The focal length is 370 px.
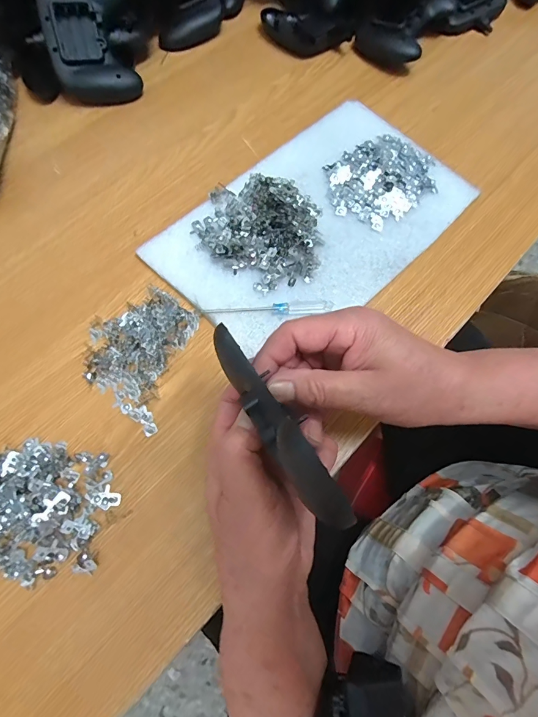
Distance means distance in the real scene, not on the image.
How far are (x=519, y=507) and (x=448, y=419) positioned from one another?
13.4cm

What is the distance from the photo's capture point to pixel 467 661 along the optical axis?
0.211m

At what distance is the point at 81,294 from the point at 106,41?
30.0cm

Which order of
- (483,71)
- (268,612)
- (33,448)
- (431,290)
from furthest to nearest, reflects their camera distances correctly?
(483,71) → (431,290) → (33,448) → (268,612)

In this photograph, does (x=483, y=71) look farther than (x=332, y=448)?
Yes

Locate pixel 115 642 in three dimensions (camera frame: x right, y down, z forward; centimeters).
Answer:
(-10.9, 20.1, 25.8)

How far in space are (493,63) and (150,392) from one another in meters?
0.608

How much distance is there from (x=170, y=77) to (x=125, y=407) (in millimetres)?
403

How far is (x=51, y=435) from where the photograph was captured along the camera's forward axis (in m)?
0.295

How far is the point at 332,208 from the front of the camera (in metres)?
0.376

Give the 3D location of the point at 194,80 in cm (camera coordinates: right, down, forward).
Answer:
(-8.9, -33.4, 43.8)

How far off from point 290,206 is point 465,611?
349 millimetres

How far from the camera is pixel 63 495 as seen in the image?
27.5 cm

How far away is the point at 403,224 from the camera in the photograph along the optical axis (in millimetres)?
373

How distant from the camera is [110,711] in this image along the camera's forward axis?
0.246m

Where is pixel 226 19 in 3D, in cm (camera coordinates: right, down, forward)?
(-5.6, -44.8, 48.1)

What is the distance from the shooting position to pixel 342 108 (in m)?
0.429

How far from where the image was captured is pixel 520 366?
0.234 metres

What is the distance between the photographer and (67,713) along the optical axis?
0.243 metres

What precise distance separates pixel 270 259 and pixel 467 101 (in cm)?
36.8

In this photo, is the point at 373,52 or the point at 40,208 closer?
the point at 40,208

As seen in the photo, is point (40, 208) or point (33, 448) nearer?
point (33, 448)

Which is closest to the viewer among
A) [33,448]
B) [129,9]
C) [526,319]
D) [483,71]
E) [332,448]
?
[332,448]
